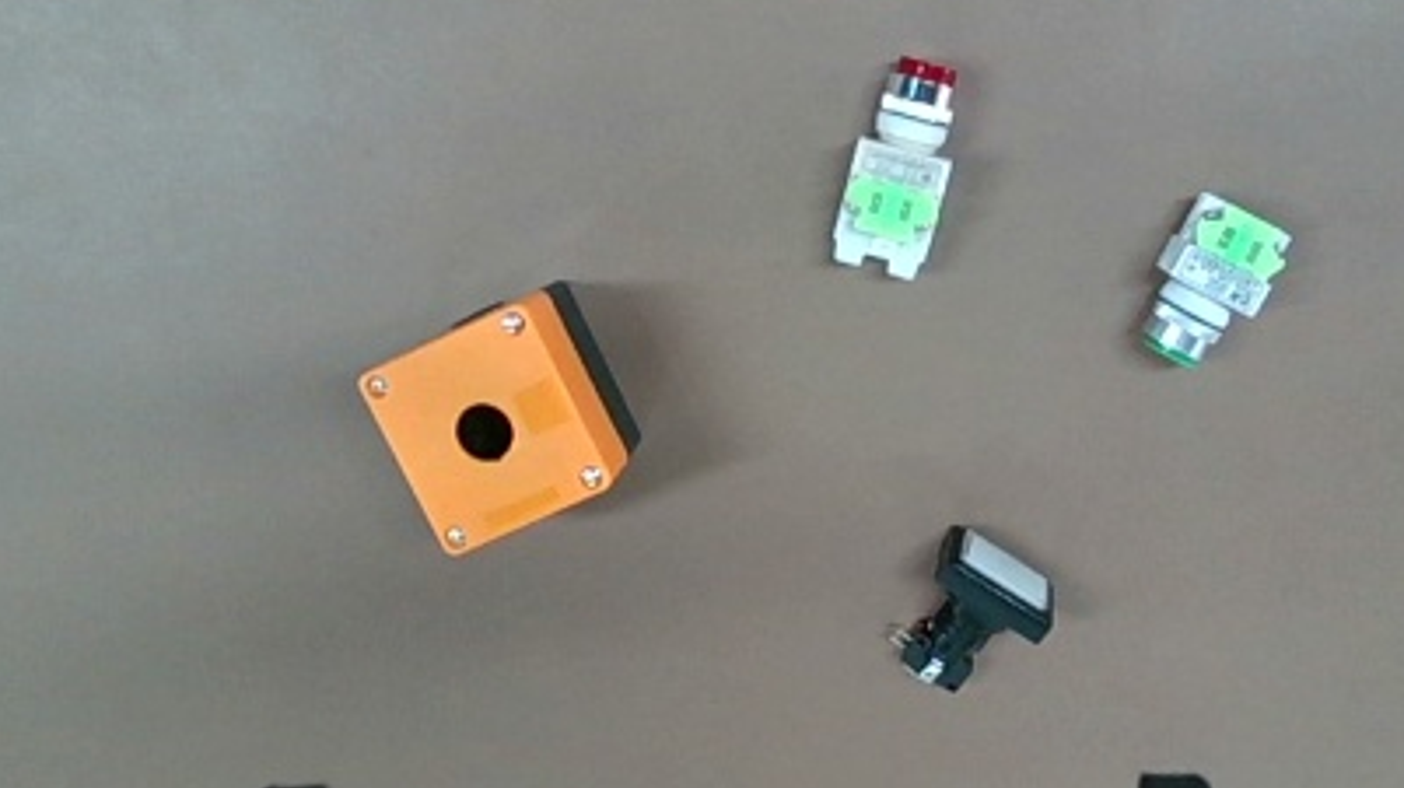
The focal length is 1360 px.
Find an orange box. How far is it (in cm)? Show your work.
Pixel: (505, 422)
Edge pixels: (404, 470), (608, 369)
Apparent size = √((608 - 404)² + (470 - 369)²) = 228 px
True size ≈ 8.7 cm
Depth = focal length × true size / apparent size = 1360 × 8.7 / 228 = 51.9 cm
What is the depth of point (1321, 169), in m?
0.54
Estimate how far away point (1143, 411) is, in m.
0.56
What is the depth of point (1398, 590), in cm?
56.4
